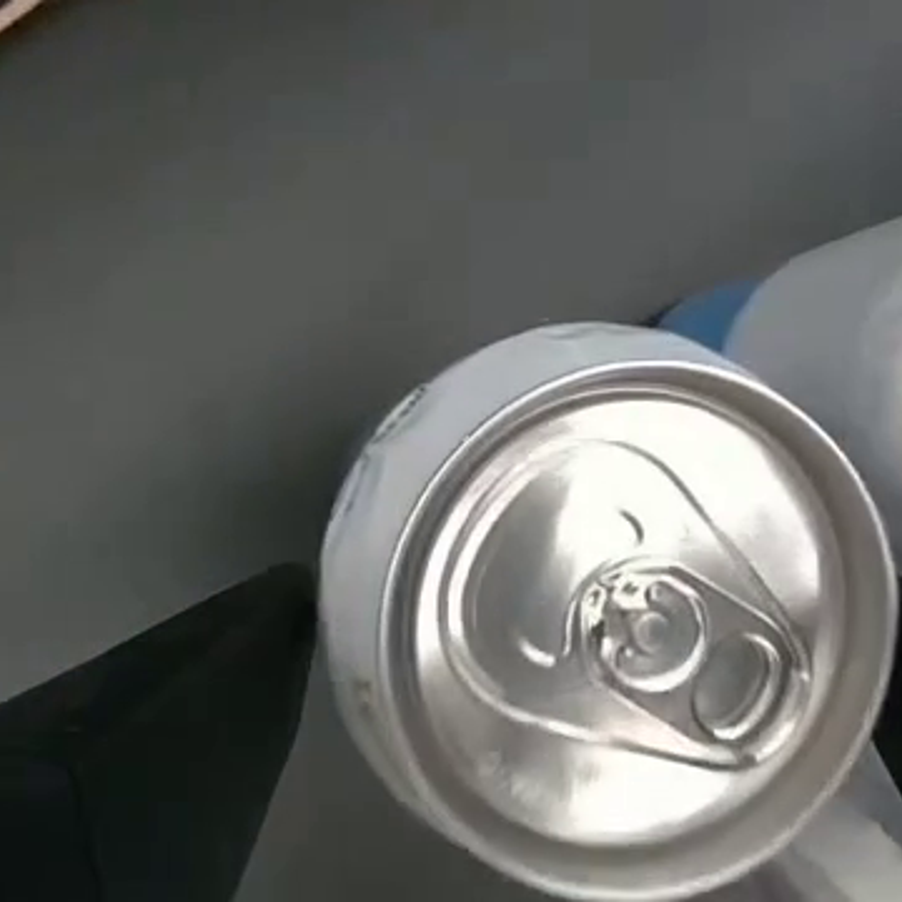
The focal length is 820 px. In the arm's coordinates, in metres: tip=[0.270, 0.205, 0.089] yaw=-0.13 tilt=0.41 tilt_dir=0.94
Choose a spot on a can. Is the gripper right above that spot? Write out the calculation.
Can: at (610, 602)
Spot straight below the gripper: (590, 601)
Offset right in the image ≈ -0.006 m, ignoring height (the point only appears right of the landing spot because of the viewpoint)
Offset up in the image ≈ 0.004 m
Image right, in the arm's axes = (cos(yaw), sin(yaw)) = (cos(-0.13), sin(-0.13)) = (0.992, -0.130)
Image up, in the arm's axes = (-sin(yaw), cos(yaw)) = (0.130, 0.992)
Move = offset right × image right + offset up × image up = -0.006 × (0.992, -0.130) + 0.004 × (0.130, 0.992) = (-0.005, 0.005) m
Target = tip + move = (0.270, 0.205) + (-0.005, 0.005) = (0.265, 0.210) m
Length of the move = √((-0.005)² + 0.005²) = 0.007 m
Lined up (within 0.02 m)? 0.007 < 0.02, so yes
